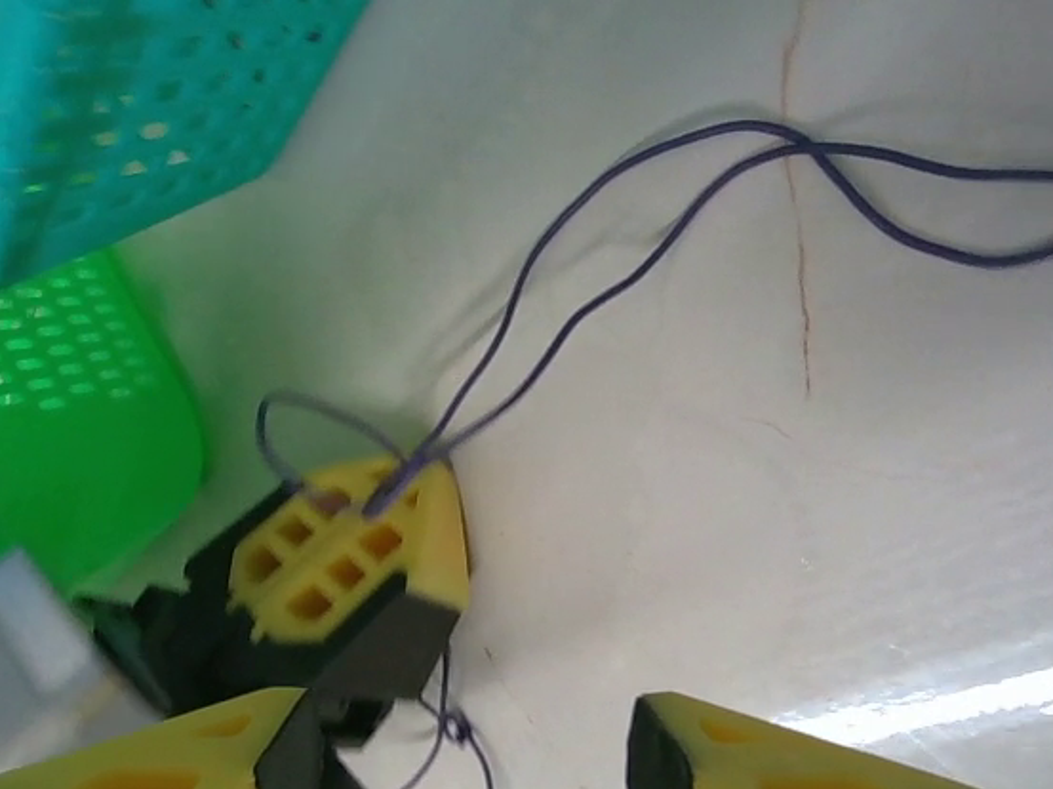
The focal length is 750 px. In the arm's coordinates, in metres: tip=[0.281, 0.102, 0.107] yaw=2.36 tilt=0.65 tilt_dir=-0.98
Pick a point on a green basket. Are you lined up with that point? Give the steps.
Green basket: at (59, 443)
Where the gripper would land if lowered vertically: (728, 497)
Offset right in the picture ≈ -0.175 m
Offset up in the picture ≈ -0.008 m (measured in the arm's xy plane; from this camera angle, the point appears above the landing spot)
Picture right, in the arm's axes = (cos(yaw), sin(yaw)) = (cos(2.36), sin(2.36)) = (-0.710, 0.704)
Picture up, in the arm's axes = (-sin(yaw), cos(yaw)) = (-0.704, -0.710)
Move = offset right × picture right + offset up × picture up = -0.175 × (-0.710, 0.704) + (-0.008) × (-0.704, -0.710) = (0.130, -0.118) m
New position = tip + move = (0.281, 0.102) + (0.130, -0.118) = (0.411, -0.016) m
Length of the move = √(0.130² + (-0.118)²) = 0.176 m
Lined up (within 0.02 m)? 0.176 ≥ 0.02, so no
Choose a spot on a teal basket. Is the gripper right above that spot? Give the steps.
Teal basket: at (35, 132)
Where the gripper would land if lowered vertically: (728, 497)
Offset right in the picture ≈ -0.073 m
Offset up in the picture ≈ 0.071 m
Picture right, in the arm's axes = (cos(yaw), sin(yaw)) = (cos(2.36), sin(2.36)) = (-0.710, 0.704)
Picture up, in the arm's axes = (-sin(yaw), cos(yaw)) = (-0.704, -0.710)
Move = offset right × picture right + offset up × picture up = -0.073 × (-0.710, 0.704) + 0.071 × (-0.704, -0.710) = (0.002, -0.102) m
New position = tip + move = (0.281, 0.102) + (0.002, -0.102) = (0.283, 0.000) m
Length of the move = √(0.002² + (-0.102)²) = 0.102 m
Lined up (within 0.02 m)? 0.102 ≥ 0.02, so no
